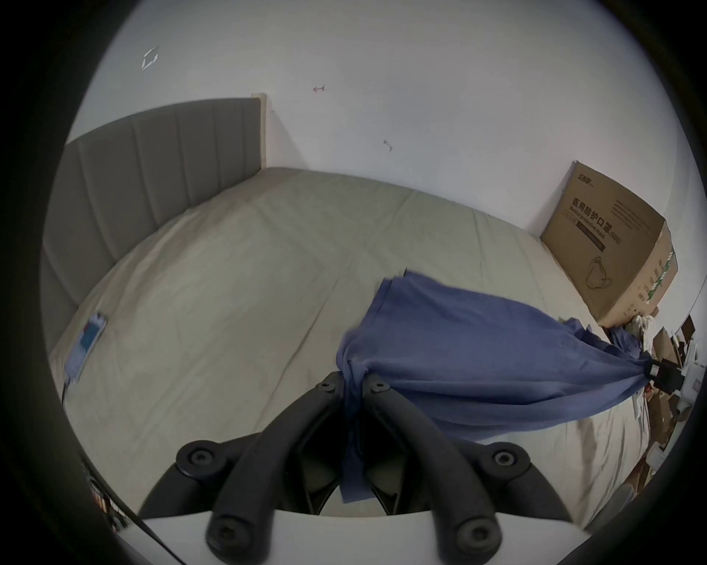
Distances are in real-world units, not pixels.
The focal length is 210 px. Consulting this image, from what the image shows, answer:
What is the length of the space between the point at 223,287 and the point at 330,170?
79.8 centimetres

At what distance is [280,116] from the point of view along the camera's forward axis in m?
0.727

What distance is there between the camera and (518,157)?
632mm

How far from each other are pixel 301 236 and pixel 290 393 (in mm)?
325

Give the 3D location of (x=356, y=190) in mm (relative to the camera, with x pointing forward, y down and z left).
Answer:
(711, -338, -11)

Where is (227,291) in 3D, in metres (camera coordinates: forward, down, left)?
(0.303, 0.013, 0.208)

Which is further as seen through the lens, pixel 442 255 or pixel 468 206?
pixel 468 206

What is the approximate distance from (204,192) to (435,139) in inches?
36.27

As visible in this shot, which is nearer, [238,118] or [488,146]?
[238,118]

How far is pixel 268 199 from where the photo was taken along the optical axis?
0.573 meters

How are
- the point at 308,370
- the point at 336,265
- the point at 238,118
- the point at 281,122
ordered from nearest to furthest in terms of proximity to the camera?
the point at 308,370
the point at 336,265
the point at 238,118
the point at 281,122

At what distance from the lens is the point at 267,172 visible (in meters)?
0.809

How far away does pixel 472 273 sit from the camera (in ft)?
1.431

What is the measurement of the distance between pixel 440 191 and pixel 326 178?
52.0 cm

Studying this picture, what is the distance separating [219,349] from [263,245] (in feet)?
0.779

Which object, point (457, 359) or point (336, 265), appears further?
point (336, 265)

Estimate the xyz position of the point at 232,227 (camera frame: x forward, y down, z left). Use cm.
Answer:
(43.9, -13.6, 29.4)

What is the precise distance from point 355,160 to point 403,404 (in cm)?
97.5

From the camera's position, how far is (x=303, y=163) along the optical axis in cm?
88.0

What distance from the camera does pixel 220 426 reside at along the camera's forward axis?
16.3cm

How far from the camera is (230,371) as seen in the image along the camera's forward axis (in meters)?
0.214

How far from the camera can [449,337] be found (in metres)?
0.288

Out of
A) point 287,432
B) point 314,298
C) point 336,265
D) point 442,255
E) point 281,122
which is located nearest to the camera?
point 287,432
